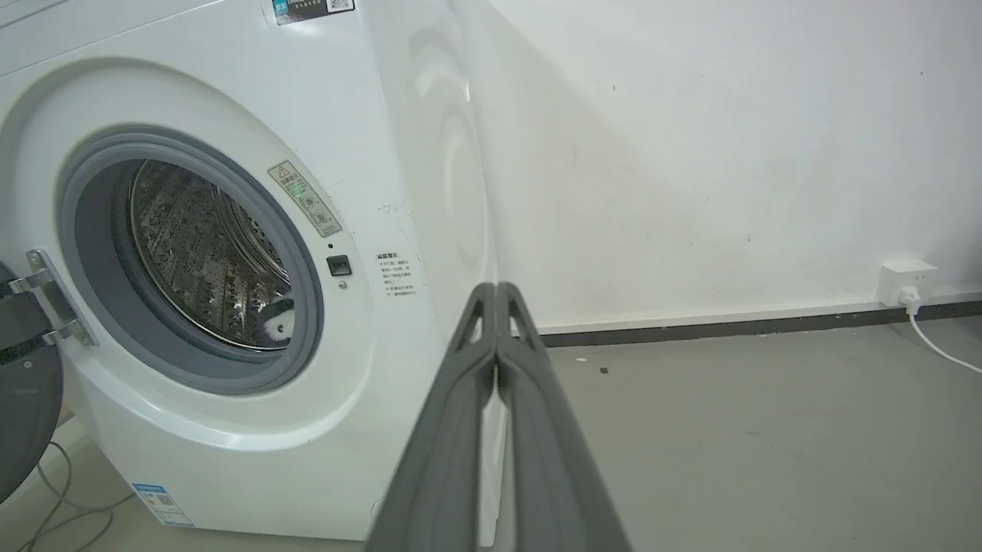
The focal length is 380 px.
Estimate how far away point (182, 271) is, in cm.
59.6
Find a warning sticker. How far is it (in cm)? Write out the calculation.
Pixel: (285, 173)
Opposite edges: (277, 165), (334, 232)
Size in the image = √((334 - 277)² + (232 - 165)²) = 88 px
True size ≈ 8.3 cm
Depth = focal length × true size / size in the image = 380 × 8.3 / 88 = 35.8 cm
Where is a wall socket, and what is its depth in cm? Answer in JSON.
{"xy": [901, 273], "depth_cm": 77.4}
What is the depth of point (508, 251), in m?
0.91
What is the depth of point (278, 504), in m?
0.57
